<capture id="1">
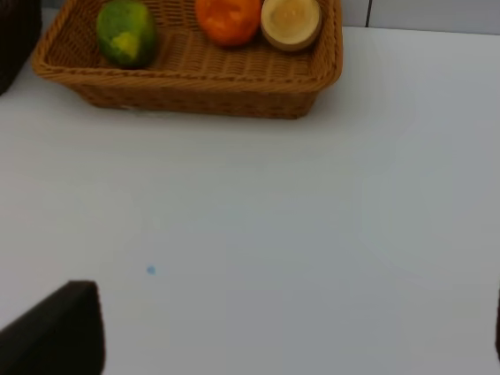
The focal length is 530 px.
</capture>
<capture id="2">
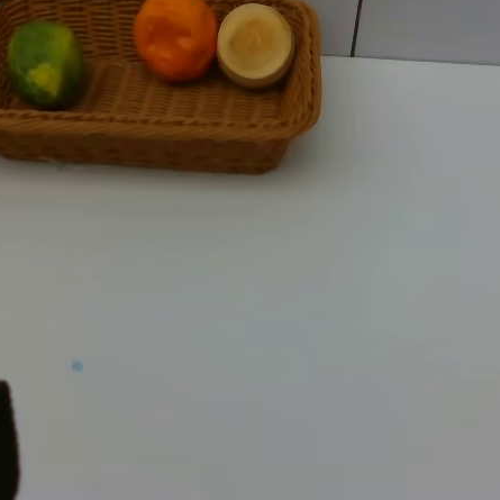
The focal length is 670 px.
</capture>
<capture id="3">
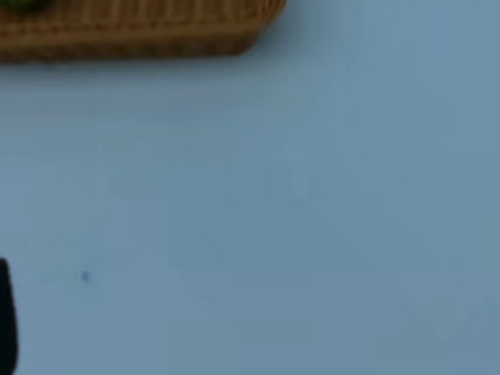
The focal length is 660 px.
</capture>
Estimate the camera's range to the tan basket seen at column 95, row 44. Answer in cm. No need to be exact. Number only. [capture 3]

53

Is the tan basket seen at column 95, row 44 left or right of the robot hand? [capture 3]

left

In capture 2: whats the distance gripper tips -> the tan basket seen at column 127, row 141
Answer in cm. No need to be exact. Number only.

41

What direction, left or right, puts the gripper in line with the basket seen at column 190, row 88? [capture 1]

left

